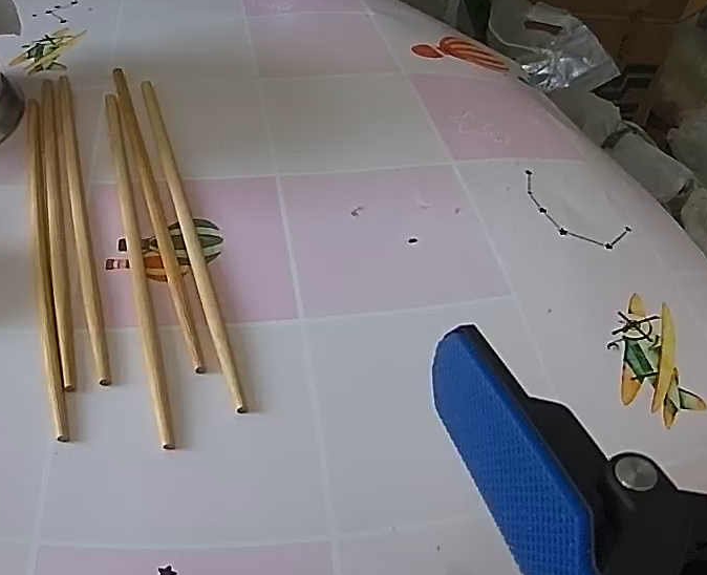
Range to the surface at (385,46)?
Approx. 45.0 cm
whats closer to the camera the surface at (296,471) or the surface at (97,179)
The surface at (296,471)
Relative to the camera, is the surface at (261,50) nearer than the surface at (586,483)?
No
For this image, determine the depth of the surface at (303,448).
Approx. 23.6 cm
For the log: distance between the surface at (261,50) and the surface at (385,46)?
Approx. 9.2 cm
